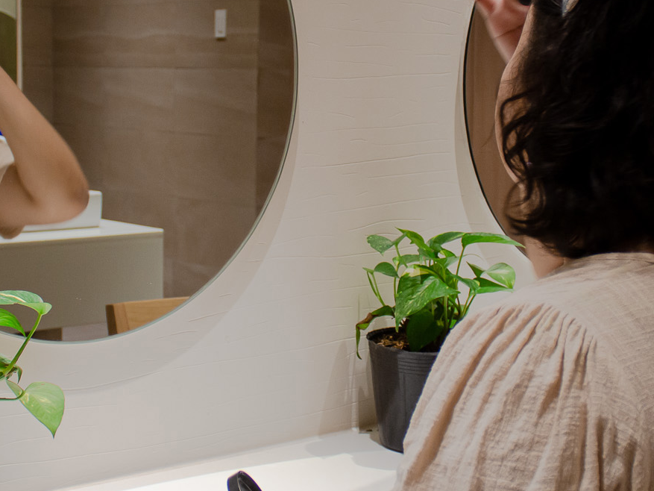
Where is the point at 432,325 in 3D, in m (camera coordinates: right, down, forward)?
(0.16, 0.12, 1.71)

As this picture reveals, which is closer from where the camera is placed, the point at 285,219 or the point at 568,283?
the point at 568,283

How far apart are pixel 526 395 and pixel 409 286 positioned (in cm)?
91

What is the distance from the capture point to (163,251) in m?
1.58

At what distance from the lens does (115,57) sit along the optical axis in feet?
4.88

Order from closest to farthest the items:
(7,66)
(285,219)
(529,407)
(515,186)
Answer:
(529,407) → (515,186) → (7,66) → (285,219)

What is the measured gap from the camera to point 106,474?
158 cm

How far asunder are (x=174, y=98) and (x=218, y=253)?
239mm

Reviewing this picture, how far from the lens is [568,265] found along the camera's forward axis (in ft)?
2.85

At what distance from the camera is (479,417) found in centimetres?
78

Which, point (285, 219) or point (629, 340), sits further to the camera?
point (285, 219)

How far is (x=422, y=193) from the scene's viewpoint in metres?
1.90

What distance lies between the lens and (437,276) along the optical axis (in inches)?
65.9

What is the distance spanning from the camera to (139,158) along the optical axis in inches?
60.3

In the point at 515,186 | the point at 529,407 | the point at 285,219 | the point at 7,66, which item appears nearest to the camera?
the point at 529,407

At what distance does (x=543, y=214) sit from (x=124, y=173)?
2.59 feet

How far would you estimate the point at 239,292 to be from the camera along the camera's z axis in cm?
168

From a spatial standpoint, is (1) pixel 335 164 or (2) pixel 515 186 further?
(1) pixel 335 164

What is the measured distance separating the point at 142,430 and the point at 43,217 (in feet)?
1.15

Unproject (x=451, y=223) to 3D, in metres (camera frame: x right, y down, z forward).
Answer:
(0.22, -0.04, 1.96)

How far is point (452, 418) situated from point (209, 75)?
89 cm

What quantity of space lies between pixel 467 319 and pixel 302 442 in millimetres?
1008

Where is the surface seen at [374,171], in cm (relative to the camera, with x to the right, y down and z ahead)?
(8, -12, 182)
